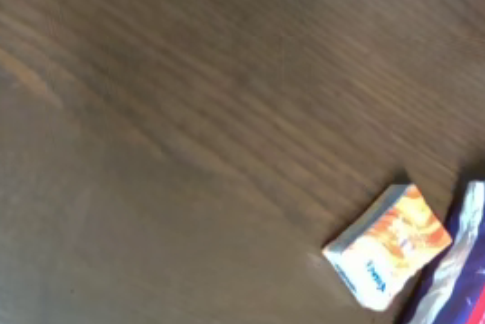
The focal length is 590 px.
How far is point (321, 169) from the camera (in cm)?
40.7
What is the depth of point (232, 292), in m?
0.395
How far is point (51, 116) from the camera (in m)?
0.364
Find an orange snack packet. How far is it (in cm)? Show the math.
Pixel: (397, 238)
Opposite edges: (348, 284), (428, 209)
Span in the image = sqrt((428 - 348)**2 + (284 - 209)**2) = 110 px
Real span ~ 7.3 cm
Distance = focal length * real span / span in the image = 590 * 7.3 / 110 = 39.2 cm
